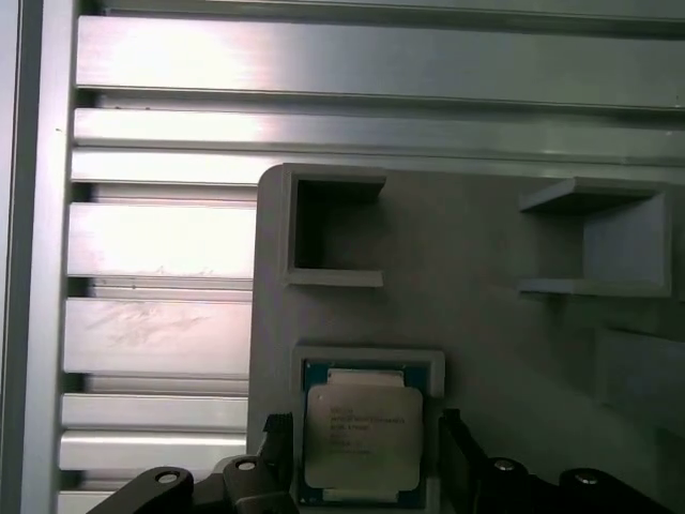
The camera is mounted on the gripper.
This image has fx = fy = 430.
Question: What depth would a depth sensor at the camera report for the point at (309, 207)? A rough figure will do.
Answer: Around 171 mm

Question: What depth would a depth sensor at the camera report for the gray holder at (514, 353)? A rough figure will do.
Answer: Around 173 mm

Question: What depth would a depth sensor at the camera report for the point at (20, 263)? A rough figure will do.
Answer: Around 175 mm

Question: What depth would a depth sensor at the camera report for the point at (385, 252)? A rough figure will do.
Answer: Around 173 mm

Question: What depth would a depth sensor at the camera report for the point at (264, 432)? A rough figure will do.
Answer: Around 137 mm

Question: What depth would a depth sensor at the camera report for the point at (352, 405)? A rough figure will do.
Answer: Around 156 mm

Question: Distance of the point at (450, 148) from the lens? A rough figure will do.
Answer: Around 182 mm

